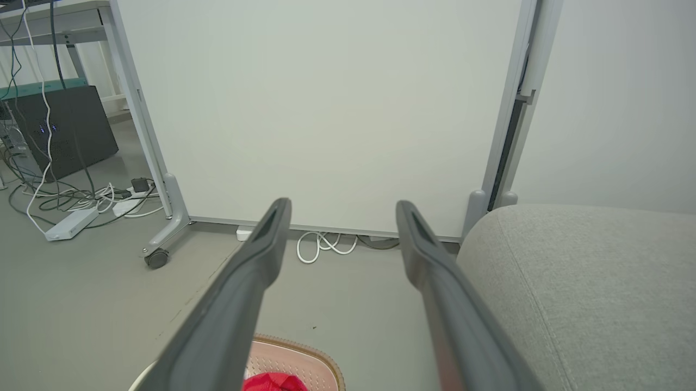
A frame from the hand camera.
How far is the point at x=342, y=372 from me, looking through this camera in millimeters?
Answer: Somewhere near 540 mm.
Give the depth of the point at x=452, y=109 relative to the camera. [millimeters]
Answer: The point at x=452, y=109 sits about 632 mm away.
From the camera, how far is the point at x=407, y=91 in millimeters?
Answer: Looks like 631 mm.
